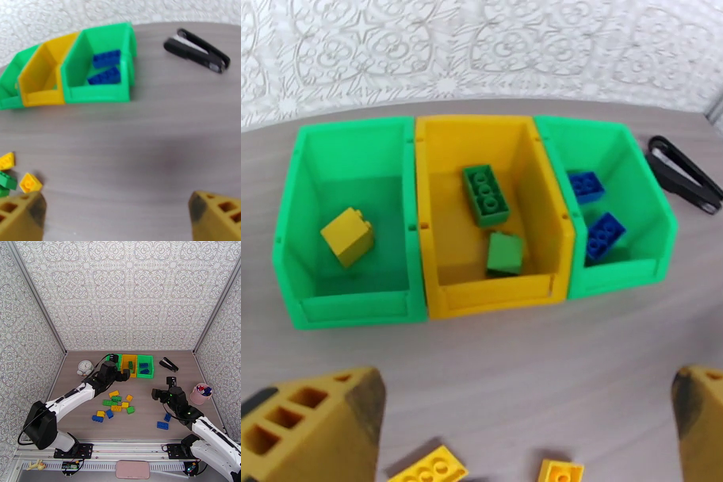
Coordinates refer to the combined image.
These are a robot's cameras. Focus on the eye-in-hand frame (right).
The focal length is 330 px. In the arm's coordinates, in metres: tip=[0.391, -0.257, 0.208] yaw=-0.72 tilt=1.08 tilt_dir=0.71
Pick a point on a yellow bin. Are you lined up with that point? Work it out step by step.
Yellow bin: pixel (426, 238)
Going straight down, the gripper lands at: (462, 409)
Offset right in the image ≈ -0.042 m
Offset up in the image ≈ 0.113 m
Image right, in the arm's axes = (cos(yaw), sin(yaw)) = (cos(-0.72), sin(-0.72)) = (0.752, -0.659)
Image up, in the arm's axes = (-sin(yaw), cos(yaw)) = (0.659, 0.752)
Move = offset right × image right + offset up × image up = -0.042 × (0.752, -0.659) + 0.113 × (0.659, 0.752) = (0.043, 0.113) m
New position = tip + move = (0.391, -0.257) + (0.043, 0.113) = (0.434, -0.144) m
Length of the move = √(0.043² + 0.113²) = 0.121 m
Lined up (within 0.02 m)? 0.121 ≥ 0.02, so no
